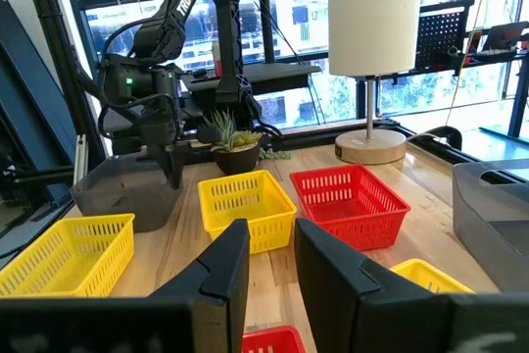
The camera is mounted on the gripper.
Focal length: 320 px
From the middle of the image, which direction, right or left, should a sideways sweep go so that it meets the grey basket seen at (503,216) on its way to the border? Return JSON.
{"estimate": "right"}
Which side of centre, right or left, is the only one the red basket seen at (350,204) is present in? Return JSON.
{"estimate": "right"}
